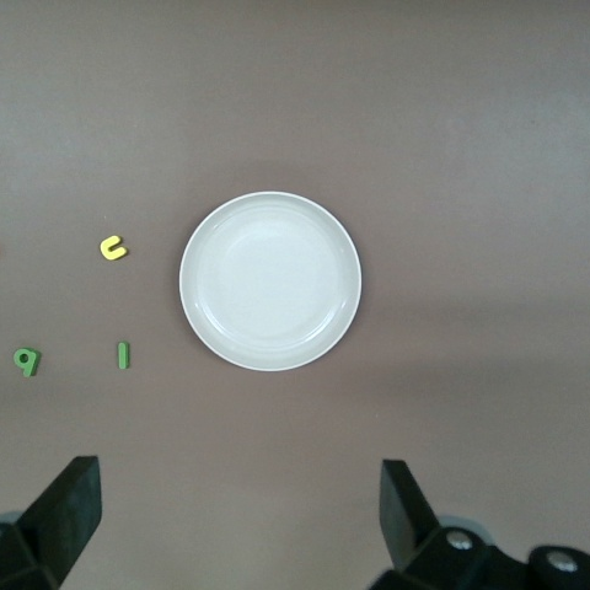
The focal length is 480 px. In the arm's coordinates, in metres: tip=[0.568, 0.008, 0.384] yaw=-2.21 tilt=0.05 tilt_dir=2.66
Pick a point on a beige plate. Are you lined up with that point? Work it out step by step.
Beige plate: pixel (271, 280)
Where the gripper would land: (260, 294)
Gap right in the image ≈ 0.012 m
Gap up in the image ≈ 0.015 m
Image right, in the arm's axes = (cos(yaw), sin(yaw)) = (cos(-2.21), sin(-2.21)) = (-0.597, -0.803)
Image up, in the arm's axes = (-sin(yaw), cos(yaw)) = (0.803, -0.597)
Move = gap right × image right + gap up × image up = 0.012 × (-0.597, -0.803) + 0.015 × (0.803, -0.597) = (0.005, -0.019) m
New position = tip + move = (0.568, 0.008) + (0.005, -0.019) = (0.573, -0.011) m
Length of the move = √(0.005² + (-0.019)²) = 0.01965 m
Lined up (within 0.02 m)? 0.01965 < 0.02, so yes
